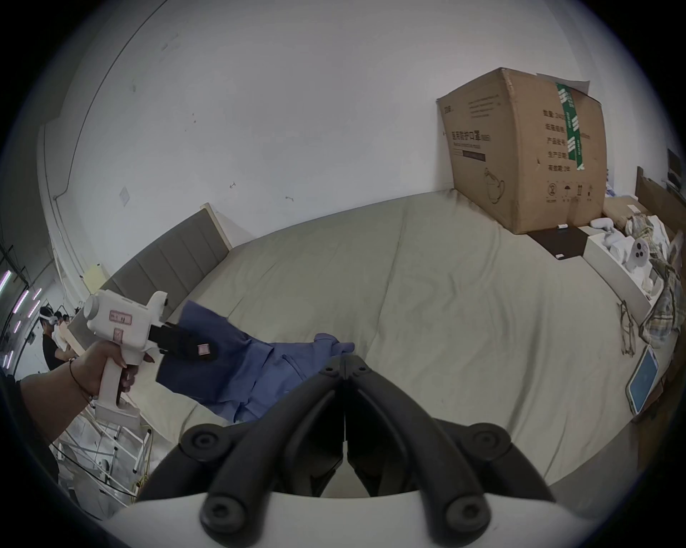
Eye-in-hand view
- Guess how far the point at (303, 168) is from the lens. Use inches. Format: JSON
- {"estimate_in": 39.6}
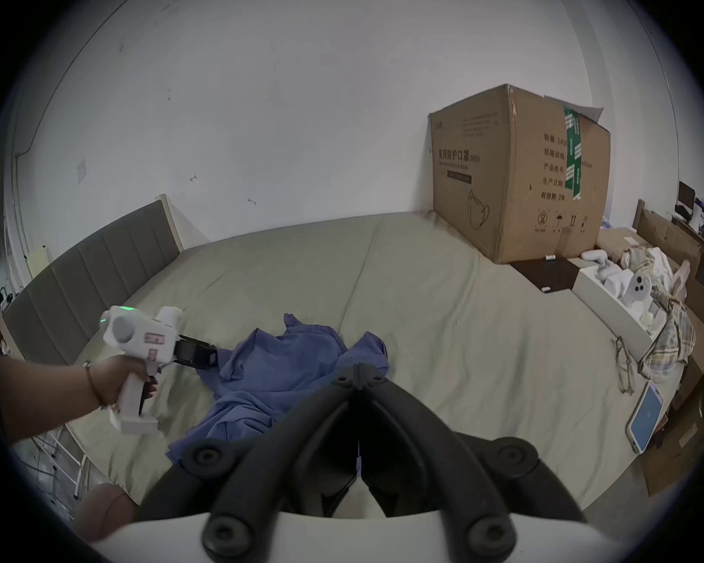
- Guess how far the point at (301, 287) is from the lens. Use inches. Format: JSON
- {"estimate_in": 21.7}
